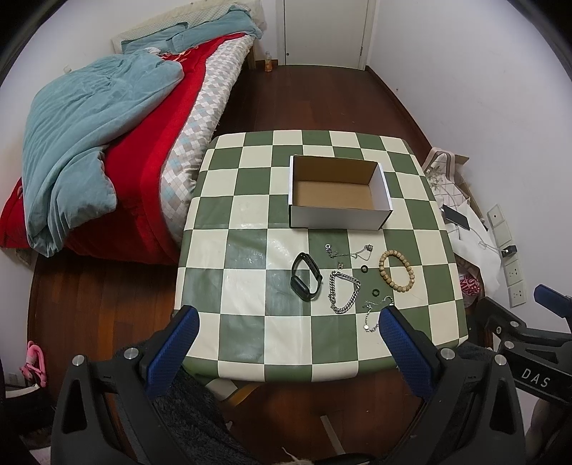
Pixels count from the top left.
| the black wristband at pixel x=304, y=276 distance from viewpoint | 361 mm |
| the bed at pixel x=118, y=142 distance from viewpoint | 458 mm |
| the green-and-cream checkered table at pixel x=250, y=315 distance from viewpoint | 333 mm |
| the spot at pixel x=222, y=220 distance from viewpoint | 407 mm |
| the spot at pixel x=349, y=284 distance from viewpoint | 354 mm |
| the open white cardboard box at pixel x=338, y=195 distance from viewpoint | 431 mm |
